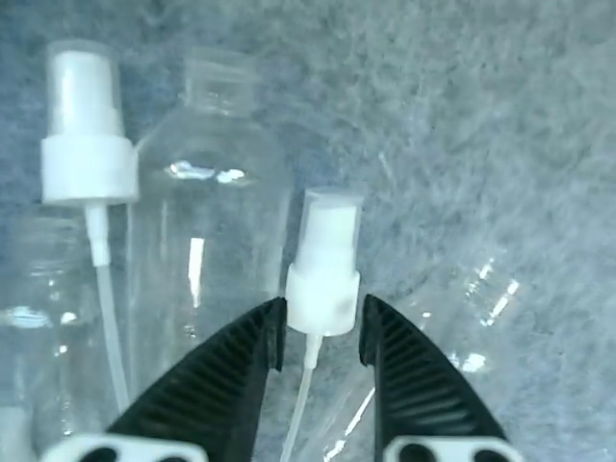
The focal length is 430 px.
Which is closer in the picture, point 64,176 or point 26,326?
point 64,176

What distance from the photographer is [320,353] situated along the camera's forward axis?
0.508ft

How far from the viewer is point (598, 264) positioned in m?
0.142

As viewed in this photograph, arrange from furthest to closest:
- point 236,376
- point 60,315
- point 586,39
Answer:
point 60,315
point 586,39
point 236,376

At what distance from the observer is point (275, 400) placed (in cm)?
16.1

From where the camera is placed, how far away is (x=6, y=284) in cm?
15.0

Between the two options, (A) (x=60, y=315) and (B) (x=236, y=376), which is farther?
(A) (x=60, y=315)

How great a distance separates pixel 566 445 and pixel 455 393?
109 millimetres

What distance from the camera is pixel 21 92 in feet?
0.429

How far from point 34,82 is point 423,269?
13.3 centimetres

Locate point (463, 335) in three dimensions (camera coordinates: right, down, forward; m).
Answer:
(0.050, 0.036, 0.151)

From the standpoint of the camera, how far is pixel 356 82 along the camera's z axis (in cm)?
12.7

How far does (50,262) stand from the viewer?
14.7cm

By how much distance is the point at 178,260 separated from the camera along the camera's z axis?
0.145m

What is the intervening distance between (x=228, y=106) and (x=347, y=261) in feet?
0.192

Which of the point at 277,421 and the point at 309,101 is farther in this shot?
the point at 277,421

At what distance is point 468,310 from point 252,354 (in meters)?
0.080

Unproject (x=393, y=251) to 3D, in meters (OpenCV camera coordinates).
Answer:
(0.024, 0.007, 0.142)

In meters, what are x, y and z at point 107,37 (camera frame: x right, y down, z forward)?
(-0.061, -0.056, 0.126)

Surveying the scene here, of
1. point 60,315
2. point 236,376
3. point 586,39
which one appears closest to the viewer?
point 236,376

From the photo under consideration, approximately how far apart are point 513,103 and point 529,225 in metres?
0.039

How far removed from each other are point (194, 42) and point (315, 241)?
0.067 meters

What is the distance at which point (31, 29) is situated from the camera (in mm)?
125
